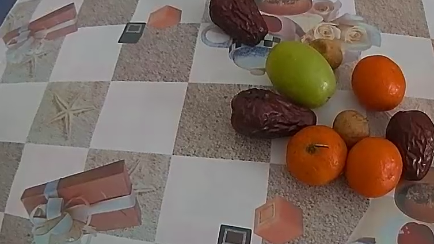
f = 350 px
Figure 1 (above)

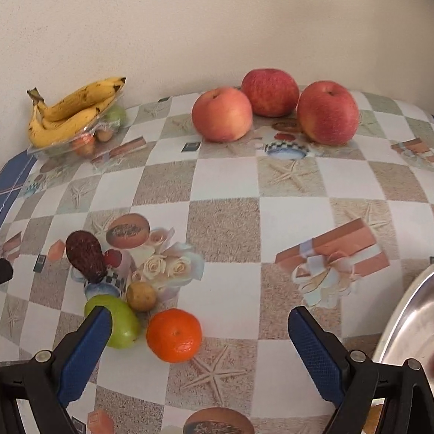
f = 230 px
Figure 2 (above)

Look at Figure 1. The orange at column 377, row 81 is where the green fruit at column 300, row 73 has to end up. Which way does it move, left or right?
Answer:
Right
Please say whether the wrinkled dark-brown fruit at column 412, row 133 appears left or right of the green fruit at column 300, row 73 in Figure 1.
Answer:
Right
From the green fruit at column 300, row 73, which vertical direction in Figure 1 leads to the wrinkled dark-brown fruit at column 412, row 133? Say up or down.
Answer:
Down
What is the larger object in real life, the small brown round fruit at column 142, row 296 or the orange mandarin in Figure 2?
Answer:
The orange mandarin
